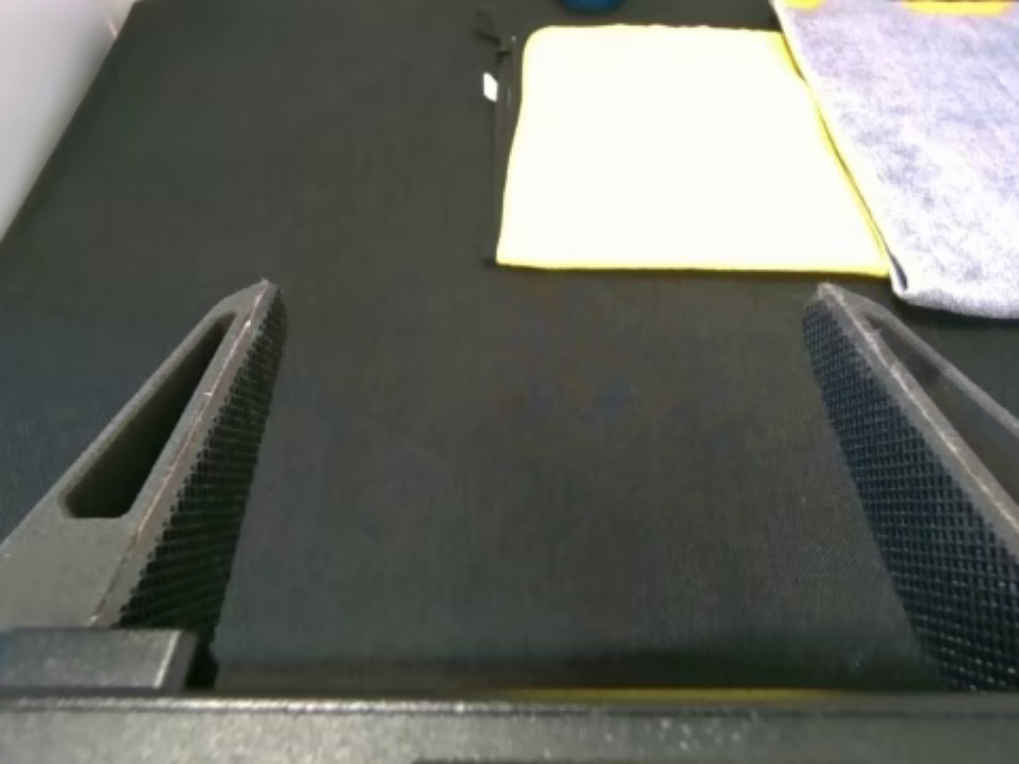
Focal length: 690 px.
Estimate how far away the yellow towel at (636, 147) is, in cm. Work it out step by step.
Physical size ≈ 22.1 cm
Endpoints: (511, 144), (834, 154)
Size in the image = √((834 − 511)² + (154 − 144)²) = 323 px
Depth = focal length × physical size ÷ size in the image = 690 × 22.1 ÷ 323 = 47.2 cm
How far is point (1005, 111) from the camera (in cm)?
49.4
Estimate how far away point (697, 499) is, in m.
0.320
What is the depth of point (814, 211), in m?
0.435
